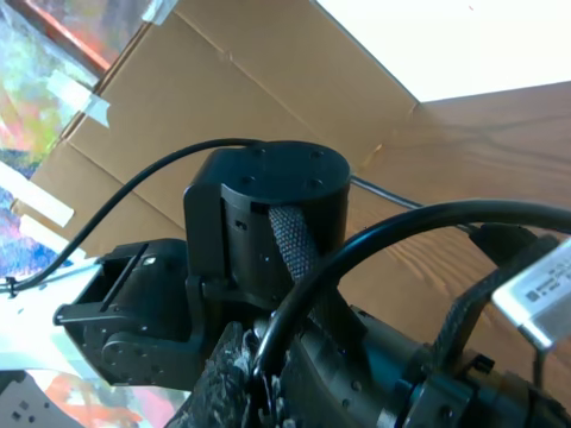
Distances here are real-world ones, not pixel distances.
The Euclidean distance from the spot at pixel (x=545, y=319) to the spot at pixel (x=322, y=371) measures 8 cm.
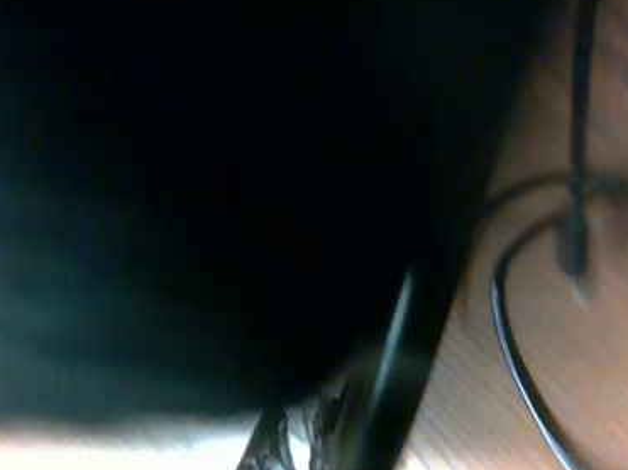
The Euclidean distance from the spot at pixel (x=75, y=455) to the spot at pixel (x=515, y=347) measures 26 cm.
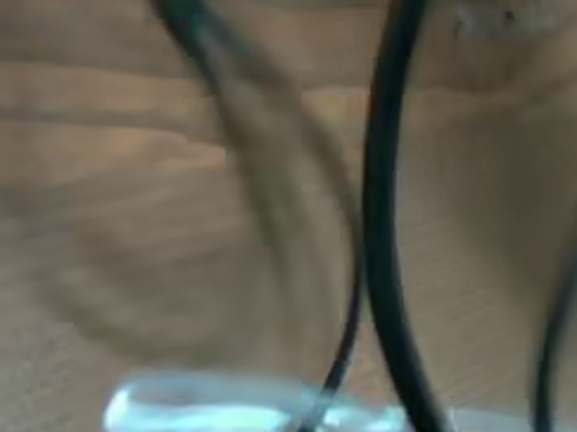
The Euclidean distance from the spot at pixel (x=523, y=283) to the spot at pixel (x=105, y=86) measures 21 cm.
